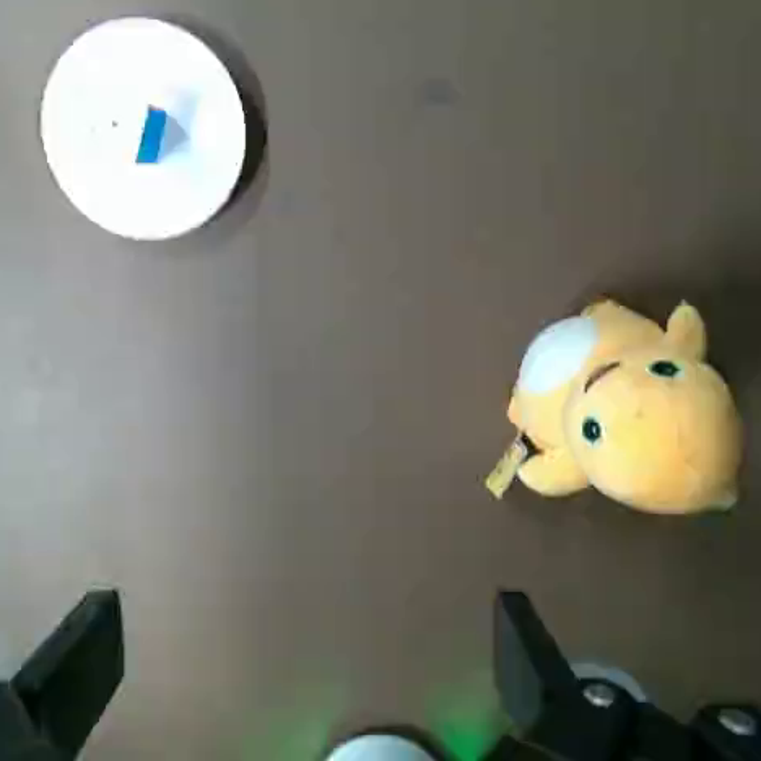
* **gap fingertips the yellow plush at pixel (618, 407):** 31.5 cm
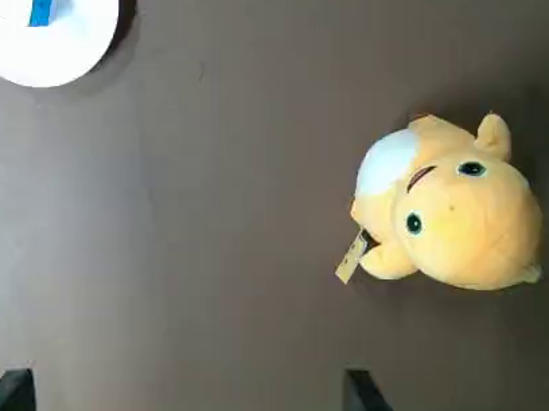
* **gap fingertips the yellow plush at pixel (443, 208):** 30.3 cm
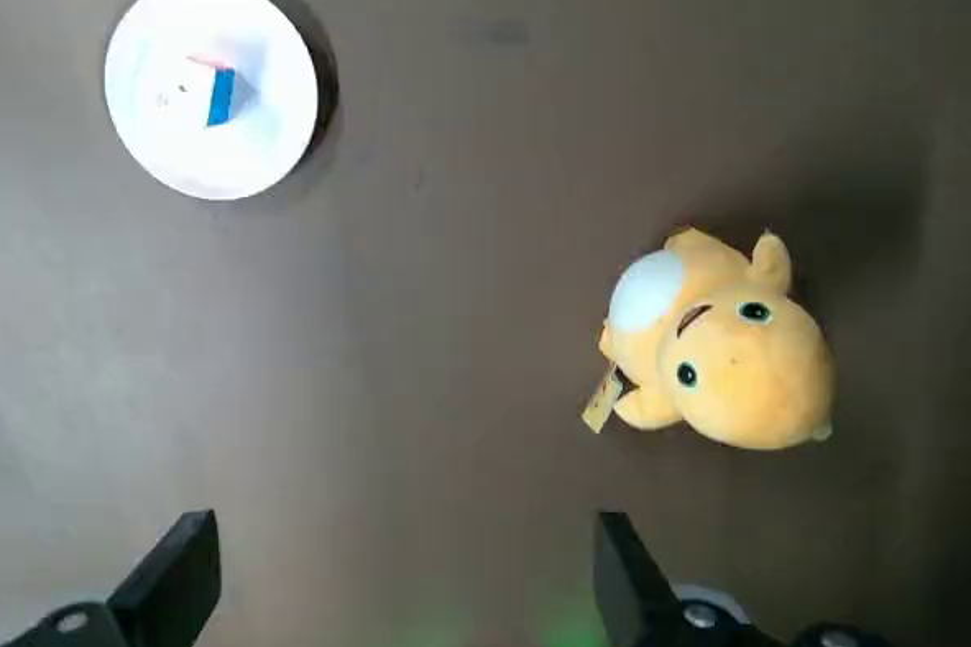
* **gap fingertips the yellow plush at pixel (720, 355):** 32.0 cm
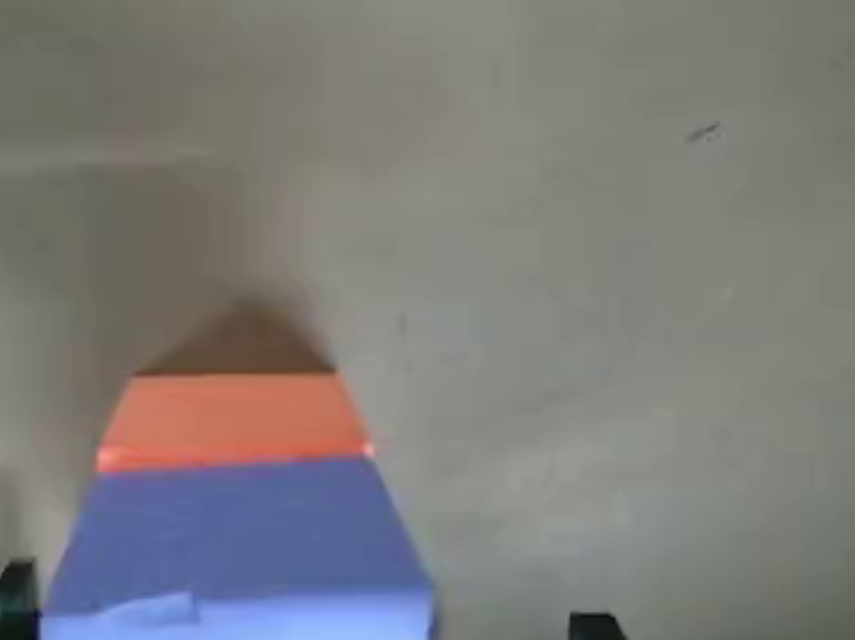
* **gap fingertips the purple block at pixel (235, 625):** 3.8 cm
